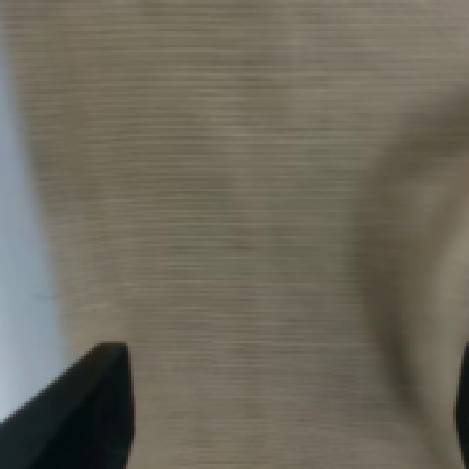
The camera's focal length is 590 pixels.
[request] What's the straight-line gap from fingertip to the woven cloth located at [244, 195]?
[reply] 5.8 centimetres.
